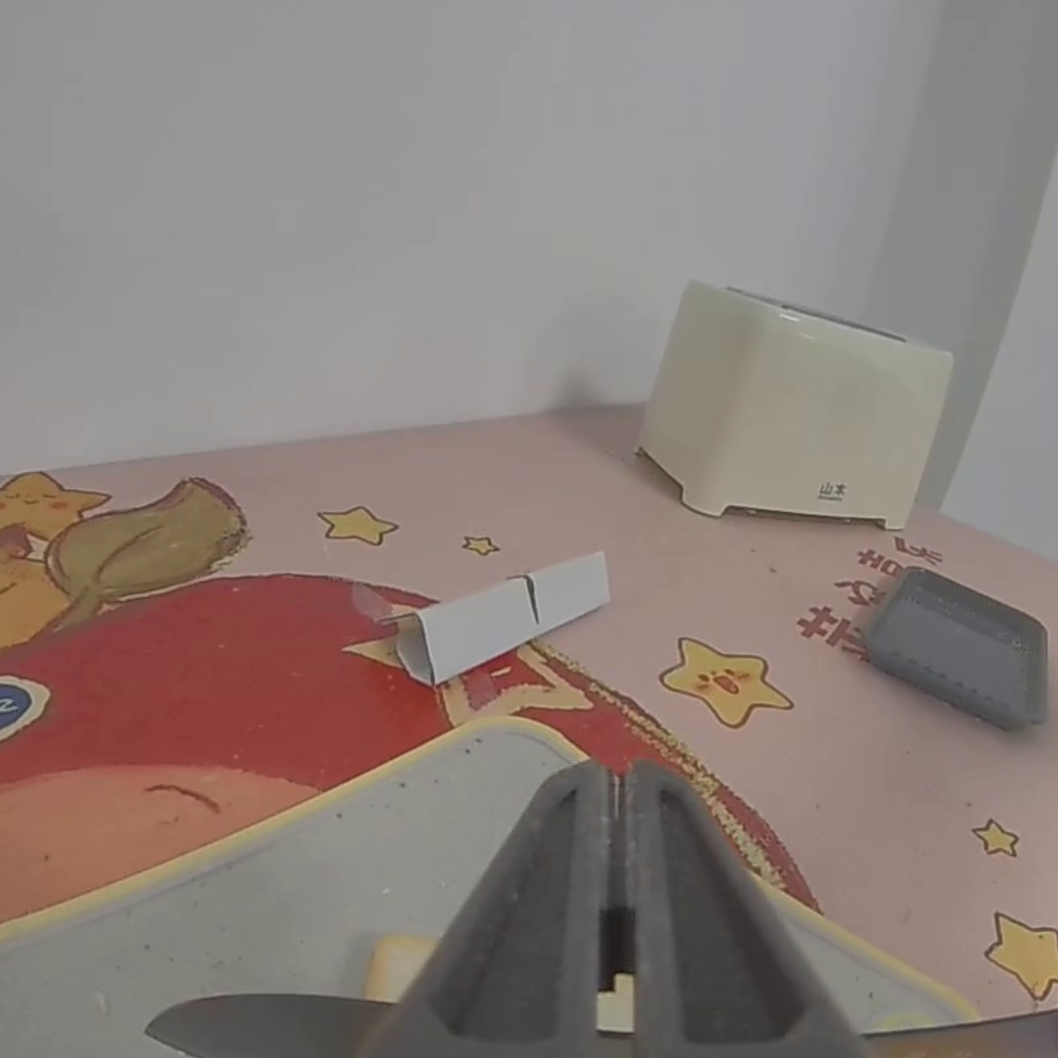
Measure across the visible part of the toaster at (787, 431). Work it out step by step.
Actual size ≈ 15.0 cm
Opposite edges: (765, 512), (819, 317)
Apparent size = √((819 - 765)² + (512 - 317)²) = 202 px
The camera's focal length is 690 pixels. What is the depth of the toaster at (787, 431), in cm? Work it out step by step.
Distance from the camera = focal length · actual size / apparent size = 690 · 15.0 / 202 = 51.2 cm
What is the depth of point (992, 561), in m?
0.554
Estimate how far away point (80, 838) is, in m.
0.140
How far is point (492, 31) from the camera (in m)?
0.441
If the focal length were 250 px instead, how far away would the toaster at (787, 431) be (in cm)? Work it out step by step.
Distance from the camera = focal length · actual size / apparent size = 250 · 15.0 / 202 = 18.6 cm
